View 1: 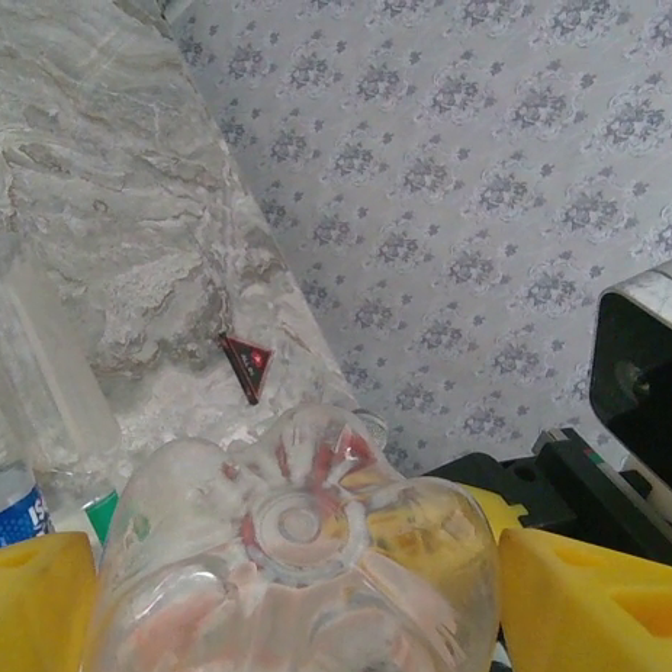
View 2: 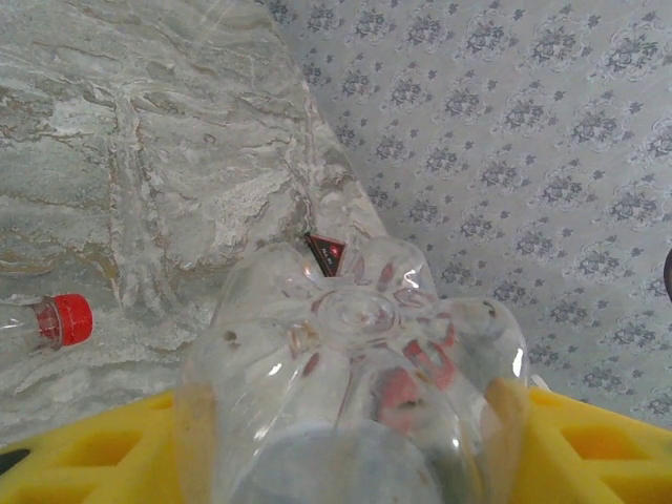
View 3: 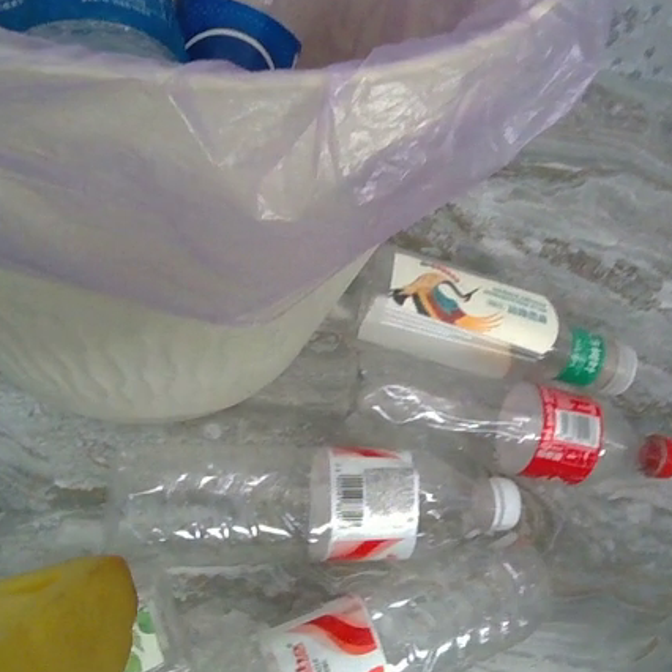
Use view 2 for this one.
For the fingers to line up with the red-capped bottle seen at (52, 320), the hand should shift 168 millimeters left.
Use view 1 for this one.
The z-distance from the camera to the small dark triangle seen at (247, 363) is 509 millimeters.
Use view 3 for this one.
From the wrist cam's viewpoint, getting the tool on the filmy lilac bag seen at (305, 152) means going up.
